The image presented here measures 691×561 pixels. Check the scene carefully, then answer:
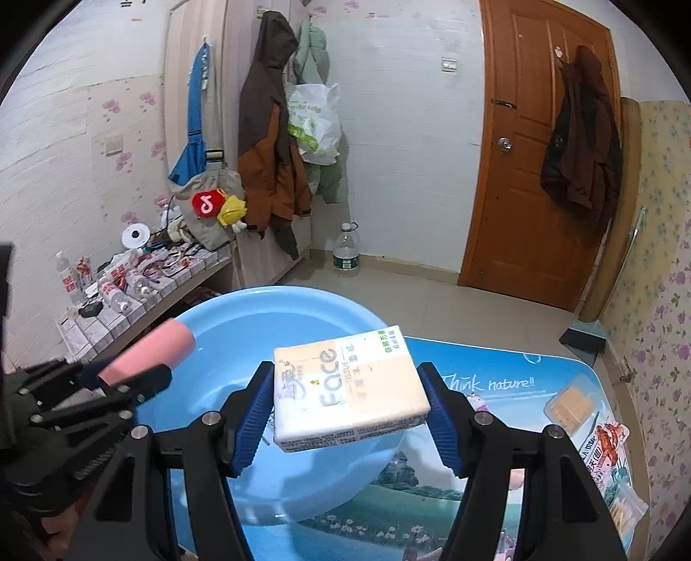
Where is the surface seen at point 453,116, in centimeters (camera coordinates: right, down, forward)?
(56.9, -95.6, 108.5)

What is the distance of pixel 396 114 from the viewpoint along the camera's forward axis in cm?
118.2

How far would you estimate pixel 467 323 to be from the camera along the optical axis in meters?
1.29

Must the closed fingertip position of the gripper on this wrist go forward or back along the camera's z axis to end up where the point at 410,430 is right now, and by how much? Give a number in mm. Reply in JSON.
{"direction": "forward", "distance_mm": 126}

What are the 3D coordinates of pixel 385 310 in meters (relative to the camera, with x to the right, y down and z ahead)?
(0.207, 0.079, 1.378)

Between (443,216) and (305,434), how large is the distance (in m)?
1.54

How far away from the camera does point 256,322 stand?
0.31 metres

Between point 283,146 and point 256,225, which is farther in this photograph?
point 256,225

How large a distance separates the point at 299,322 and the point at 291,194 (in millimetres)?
848

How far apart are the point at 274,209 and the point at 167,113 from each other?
78.7cm

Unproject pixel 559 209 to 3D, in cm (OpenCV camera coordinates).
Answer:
(122.9, -49.6, 109.4)

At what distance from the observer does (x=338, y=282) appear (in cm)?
160.1

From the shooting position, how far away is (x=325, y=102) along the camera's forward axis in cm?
89.0

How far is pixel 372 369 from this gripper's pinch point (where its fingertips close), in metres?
0.02

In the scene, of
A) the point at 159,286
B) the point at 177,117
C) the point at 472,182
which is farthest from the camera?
the point at 472,182

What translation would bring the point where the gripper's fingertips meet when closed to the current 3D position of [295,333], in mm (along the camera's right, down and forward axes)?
(-62, 9, 183)

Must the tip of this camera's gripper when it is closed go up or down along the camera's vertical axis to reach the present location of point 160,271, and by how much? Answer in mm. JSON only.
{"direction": "up", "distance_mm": 129}

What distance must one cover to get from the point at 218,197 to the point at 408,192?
103.8cm

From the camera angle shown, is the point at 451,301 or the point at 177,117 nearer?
the point at 177,117

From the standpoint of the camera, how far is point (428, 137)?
1201 millimetres

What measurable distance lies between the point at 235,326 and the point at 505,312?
1.50m

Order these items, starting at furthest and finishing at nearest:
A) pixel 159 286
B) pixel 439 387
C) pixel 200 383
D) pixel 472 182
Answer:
1. pixel 472 182
2. pixel 159 286
3. pixel 200 383
4. pixel 439 387

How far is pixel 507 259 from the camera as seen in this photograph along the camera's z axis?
4.543ft

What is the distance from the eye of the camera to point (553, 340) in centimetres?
113.9

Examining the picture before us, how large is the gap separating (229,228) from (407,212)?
3.322 feet

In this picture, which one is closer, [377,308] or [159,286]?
[159,286]

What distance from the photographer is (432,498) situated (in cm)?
18.6
